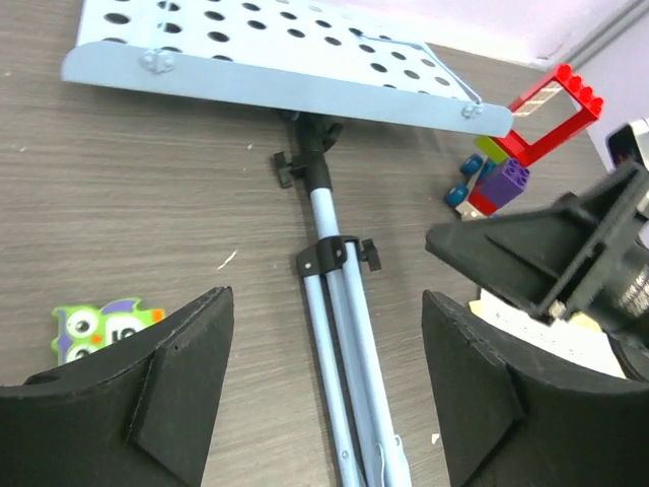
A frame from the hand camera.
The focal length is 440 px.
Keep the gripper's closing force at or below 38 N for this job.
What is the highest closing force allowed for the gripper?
38 N
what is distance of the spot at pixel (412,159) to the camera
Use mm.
524 millimeters
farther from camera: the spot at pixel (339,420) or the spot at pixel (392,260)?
the spot at pixel (392,260)
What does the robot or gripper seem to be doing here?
It seems to be reaching towards a folded stand on the floor, perhaps to handle or move it.
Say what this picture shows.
A gripper's dark jaws are held over a wood-look surface where a folding stand with a perforated top lies near some colourful toys.
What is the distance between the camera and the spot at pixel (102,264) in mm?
327 millimeters
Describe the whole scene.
A pale blue folding stand with a perforated panel and black clamps lies on a greyish wood-look surface. A green and purple owl-shaped item is on the left, and colourful toy bricks are at the upper right. Dark gripper jaws reach in from the bottom edge, and another dark gripper-like device comes in from the right.
